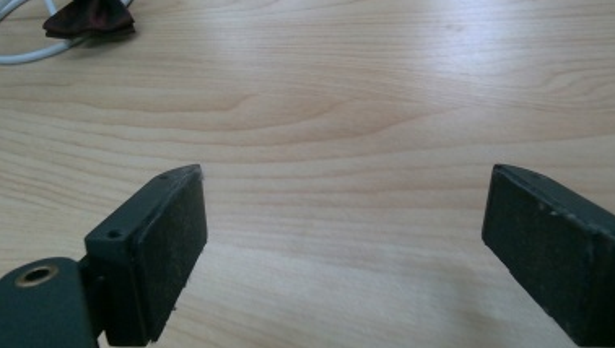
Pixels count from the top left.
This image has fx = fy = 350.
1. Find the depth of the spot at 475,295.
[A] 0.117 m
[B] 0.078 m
A
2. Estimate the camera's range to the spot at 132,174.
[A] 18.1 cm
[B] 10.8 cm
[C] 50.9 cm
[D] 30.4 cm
A
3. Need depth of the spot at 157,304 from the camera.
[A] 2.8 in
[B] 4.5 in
A
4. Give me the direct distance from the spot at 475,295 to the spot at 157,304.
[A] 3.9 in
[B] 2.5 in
A
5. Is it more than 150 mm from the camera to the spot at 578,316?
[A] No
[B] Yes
A
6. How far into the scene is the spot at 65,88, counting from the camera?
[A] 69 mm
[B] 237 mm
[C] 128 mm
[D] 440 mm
B
